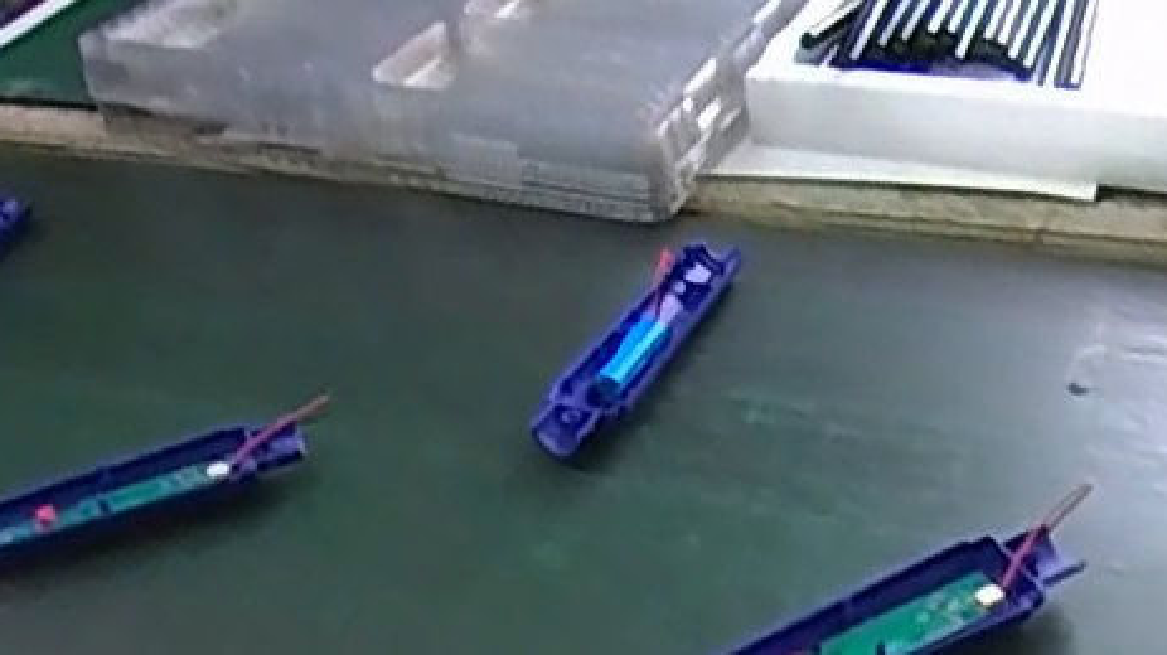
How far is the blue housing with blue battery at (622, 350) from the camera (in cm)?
71.7
